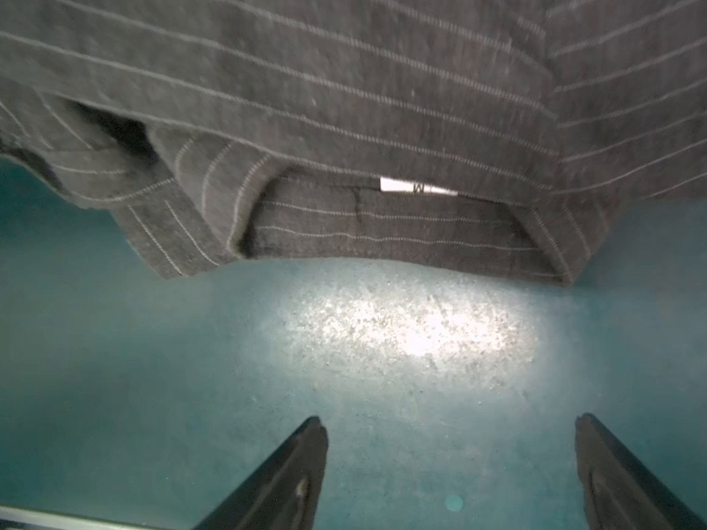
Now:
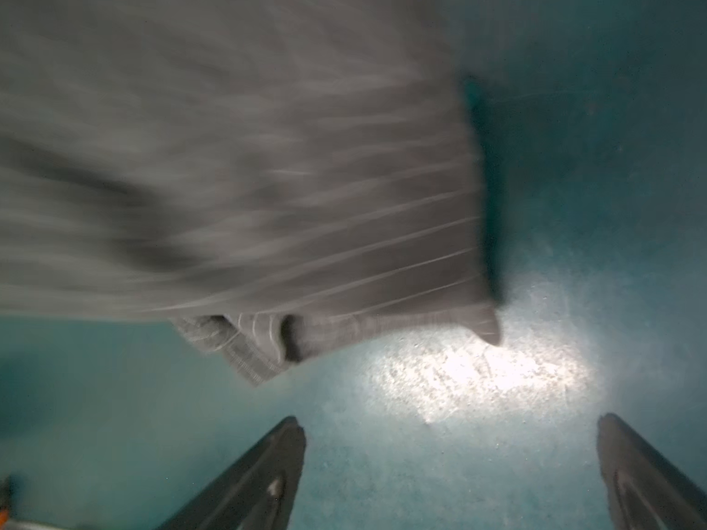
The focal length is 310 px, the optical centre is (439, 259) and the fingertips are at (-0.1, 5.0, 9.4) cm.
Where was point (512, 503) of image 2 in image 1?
[497, 452]
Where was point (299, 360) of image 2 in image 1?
[250, 255]
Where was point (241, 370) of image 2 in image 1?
[146, 250]
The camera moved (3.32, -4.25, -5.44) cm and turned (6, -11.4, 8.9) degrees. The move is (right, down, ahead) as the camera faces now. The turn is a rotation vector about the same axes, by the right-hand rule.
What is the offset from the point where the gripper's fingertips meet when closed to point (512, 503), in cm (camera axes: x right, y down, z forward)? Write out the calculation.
In image 1: (497, 452)
Lens distortion: small
Without the rotation = (497, 452) rotated by (-6, 11.4, -8.9) degrees = (609, 499)
Parallax in x = 609 - 512 = 97 px
Pixels from centre = 609 - 439 = 170 px
Depth = (focal length × move right - pixels from centre × move ahead) / parallax = (310 × 3.32 - 170 × (-5.44)) / 97 = (1029.2 - (-924.8)) / 97 = 1954 / 97 = 20.1 cm
Right of the camera ≈ 4.8 cm
Down from the camera ≈ 14.8 cm
Offset = (right, down, depth) - fingertips = (4.8, 14.8, 20.1) - (-0.1, 5.0, 9.4) = (4.9, 9.8, 10.7) cm
Between the fingers? no
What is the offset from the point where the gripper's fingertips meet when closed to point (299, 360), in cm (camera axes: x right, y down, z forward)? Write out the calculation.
In image 1: (250, 255)
Lens distortion: small, but non-square pixels can throw off triangulation
Depth by eye ≈ 22.9 cm
Right of the camera ≈ -10.4 cm
Down from the camera ≈ 7.0 cm
Offset = (right, down, depth) - fingertips = (-10.4, 7.0, 22.9) - (-0.1, 5.0, 9.4) = (-10.3, 2.0, 13.5) cm
Between the fingers? no
